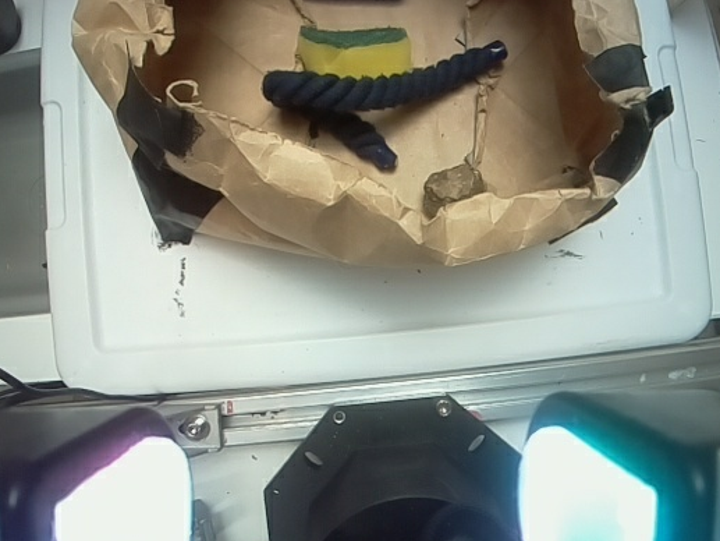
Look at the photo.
The camera sees the rock at (453,186) at a depth of 26.3 centimeters.
The picture puts the spot at pixel (433,279) at a depth of 28.8 centimeters.
The direct distance between the spot at pixel (138,78) and the rock at (453,186) works out to 16.8 centimeters.
Of the spot at pixel (241,7) and the spot at pixel (137,74), the lower depth value goes to the spot at pixel (137,74).
Seen from the camera, the spot at pixel (351,276) lies at a depth of 28.7 centimeters.
Checking the spot at pixel (690,119) against the spot at pixel (138,78), the farther from the camera turns out to be the spot at pixel (690,119).
From the viewpoint of this photo, the spot at pixel (145,49) is 18.7 centimeters away.
A string stretched from the spot at pixel (137,74) to the spot at pixel (433,279) would measure 19.4 centimeters.
